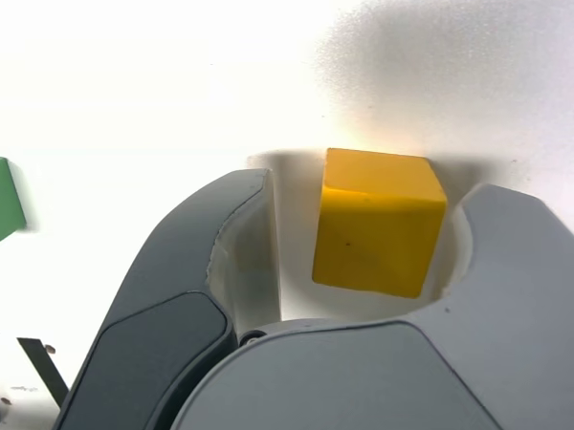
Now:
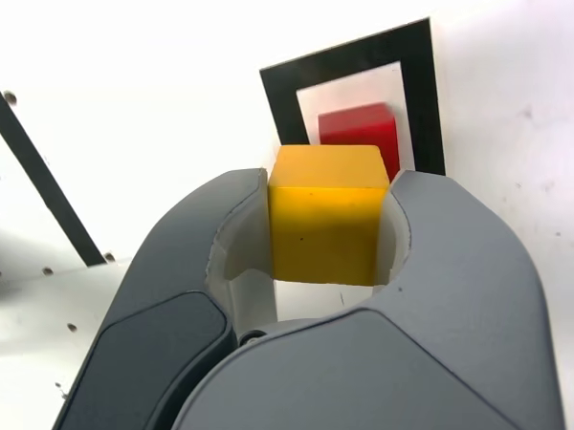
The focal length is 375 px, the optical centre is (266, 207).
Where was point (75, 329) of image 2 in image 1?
out of view
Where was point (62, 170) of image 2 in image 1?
hidden
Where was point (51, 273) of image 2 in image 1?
out of view
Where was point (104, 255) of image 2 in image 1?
out of view
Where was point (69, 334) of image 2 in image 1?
out of view
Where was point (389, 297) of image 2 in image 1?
on the gripper
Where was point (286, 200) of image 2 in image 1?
moved
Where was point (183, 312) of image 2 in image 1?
on the gripper
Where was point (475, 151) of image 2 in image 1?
out of view
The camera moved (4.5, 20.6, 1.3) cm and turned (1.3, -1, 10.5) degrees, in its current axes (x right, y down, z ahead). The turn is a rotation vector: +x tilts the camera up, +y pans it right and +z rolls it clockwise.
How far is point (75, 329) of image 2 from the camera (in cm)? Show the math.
In image 1: out of view, so can't triangulate
Estimated depth ≈ 35.5 cm
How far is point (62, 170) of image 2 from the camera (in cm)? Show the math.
In image 1: hidden, so can't triangulate
Estimated depth ≈ 27.2 cm
